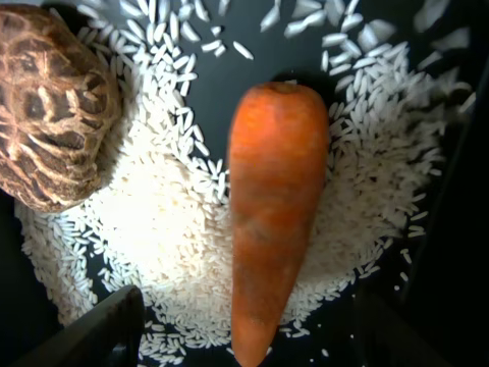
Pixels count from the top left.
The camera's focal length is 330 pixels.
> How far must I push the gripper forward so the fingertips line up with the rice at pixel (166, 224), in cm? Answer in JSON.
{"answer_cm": 4.4}
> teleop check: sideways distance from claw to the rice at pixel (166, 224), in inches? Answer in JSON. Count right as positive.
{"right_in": -1.3}
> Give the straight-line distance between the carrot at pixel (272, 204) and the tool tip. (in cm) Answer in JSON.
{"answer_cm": 2.9}
